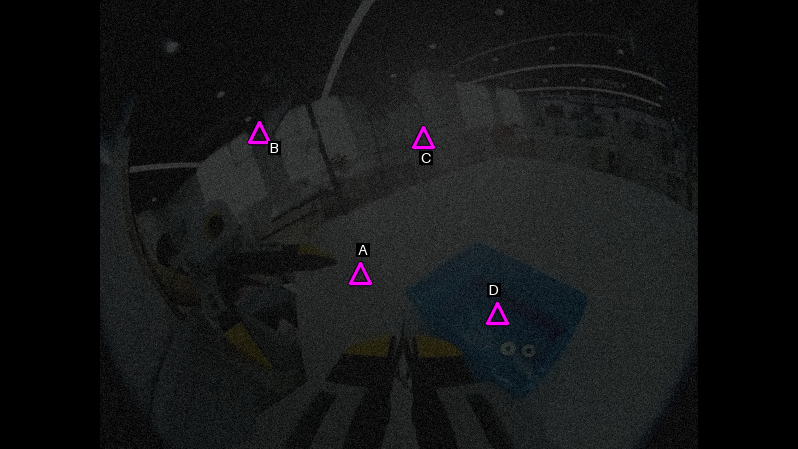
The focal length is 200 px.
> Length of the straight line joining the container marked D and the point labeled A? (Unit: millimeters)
246mm
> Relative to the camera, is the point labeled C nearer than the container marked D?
No
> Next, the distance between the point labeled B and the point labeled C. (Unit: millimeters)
3449mm
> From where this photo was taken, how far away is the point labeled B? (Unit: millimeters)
2780mm
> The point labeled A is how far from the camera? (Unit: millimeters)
357mm
